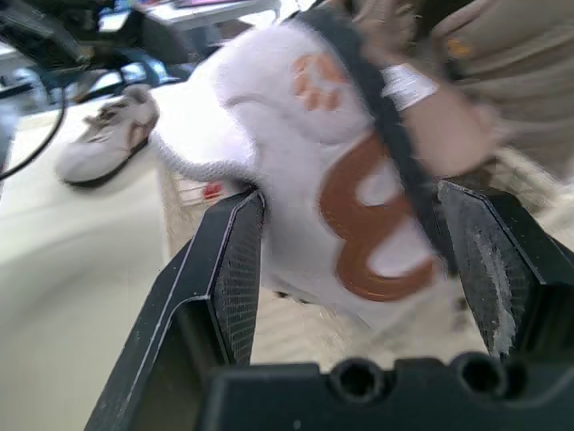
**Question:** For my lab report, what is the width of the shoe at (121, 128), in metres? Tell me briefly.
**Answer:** To grasp the shoe at (121, 128), the gripper must open about 0.069 m.

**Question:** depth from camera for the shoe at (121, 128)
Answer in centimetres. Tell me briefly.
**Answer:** From where the picture was taken, the shoe at (121, 128) is about 47.1 cm away.

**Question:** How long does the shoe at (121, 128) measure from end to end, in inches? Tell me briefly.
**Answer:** The physical length of the shoe at (121, 128) comes to roughly 5.9 in.

